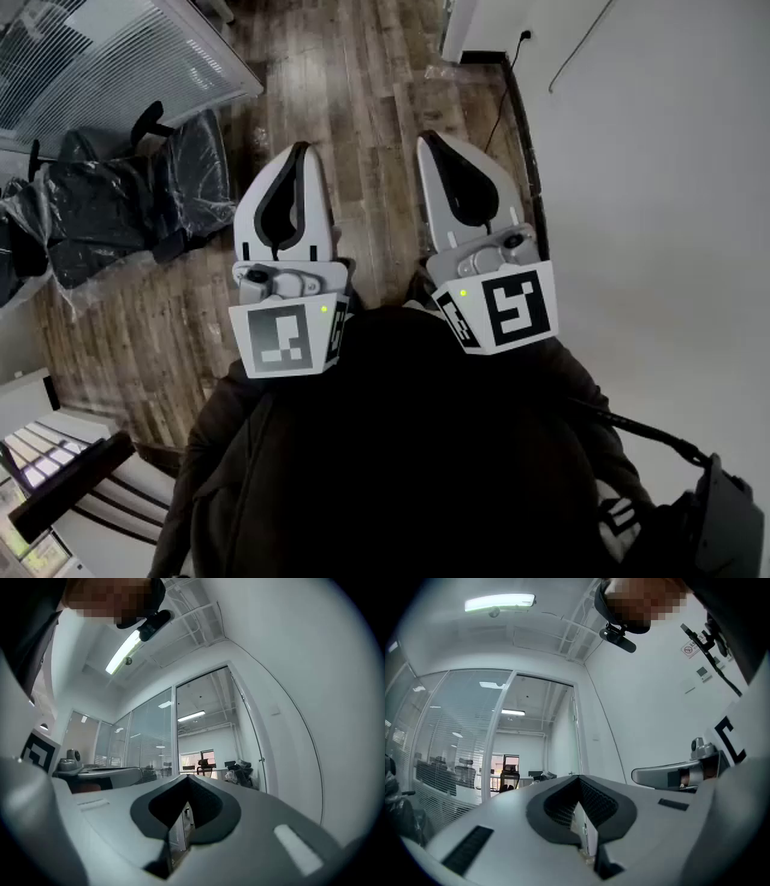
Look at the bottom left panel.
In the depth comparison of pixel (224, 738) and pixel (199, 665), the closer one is pixel (199, 665).
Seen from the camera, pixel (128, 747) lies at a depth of one hundred seventy-two centimetres.
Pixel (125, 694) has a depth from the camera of two hundred seventy-three centimetres.
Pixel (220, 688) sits three hundred eighteen centimetres from the camera.
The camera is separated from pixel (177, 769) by one hundred two centimetres.
